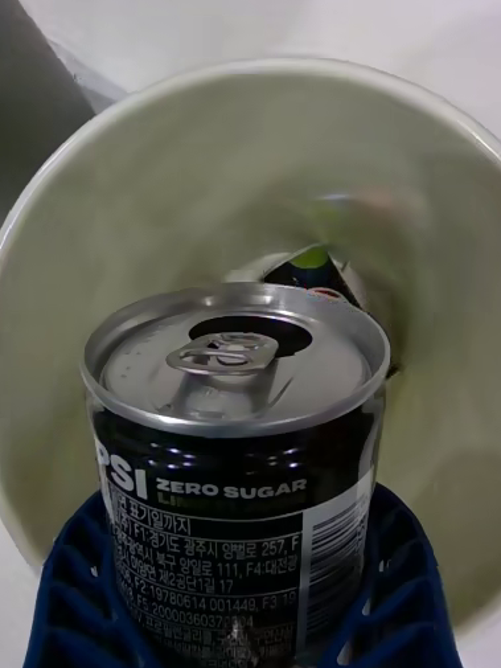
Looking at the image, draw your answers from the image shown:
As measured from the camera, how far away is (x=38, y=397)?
217 mm

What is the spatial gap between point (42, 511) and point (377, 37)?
411mm

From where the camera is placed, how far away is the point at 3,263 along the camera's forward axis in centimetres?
19.5

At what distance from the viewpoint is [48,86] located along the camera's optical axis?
331 mm

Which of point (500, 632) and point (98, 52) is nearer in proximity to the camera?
point (500, 632)

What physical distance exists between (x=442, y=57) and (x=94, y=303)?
338 mm

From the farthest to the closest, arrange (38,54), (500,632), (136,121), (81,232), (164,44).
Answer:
(164,44) → (500,632) → (38,54) → (81,232) → (136,121)

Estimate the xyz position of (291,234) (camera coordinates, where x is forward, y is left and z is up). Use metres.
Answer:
(0.346, -0.027, 0.066)

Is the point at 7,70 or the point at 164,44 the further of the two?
the point at 164,44

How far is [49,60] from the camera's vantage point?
340 mm

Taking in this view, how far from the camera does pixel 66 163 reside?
0.203 m

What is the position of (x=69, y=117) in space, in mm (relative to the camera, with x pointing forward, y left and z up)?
(368, 132, 158)

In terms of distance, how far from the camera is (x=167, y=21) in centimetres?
42.3

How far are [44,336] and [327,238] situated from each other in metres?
0.197

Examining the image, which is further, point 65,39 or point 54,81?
point 65,39

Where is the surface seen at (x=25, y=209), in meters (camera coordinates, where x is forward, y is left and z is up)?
(0.197, 0.087, 0.048)

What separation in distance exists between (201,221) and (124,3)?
0.264m

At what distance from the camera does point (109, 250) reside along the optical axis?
0.254 meters

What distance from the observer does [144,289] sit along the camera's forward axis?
29.1cm

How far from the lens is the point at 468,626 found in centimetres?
16.7

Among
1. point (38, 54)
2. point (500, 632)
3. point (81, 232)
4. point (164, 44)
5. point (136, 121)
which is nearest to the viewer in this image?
point (136, 121)

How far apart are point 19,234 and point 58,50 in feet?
1.049

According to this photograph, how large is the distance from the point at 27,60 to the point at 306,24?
23.0 centimetres
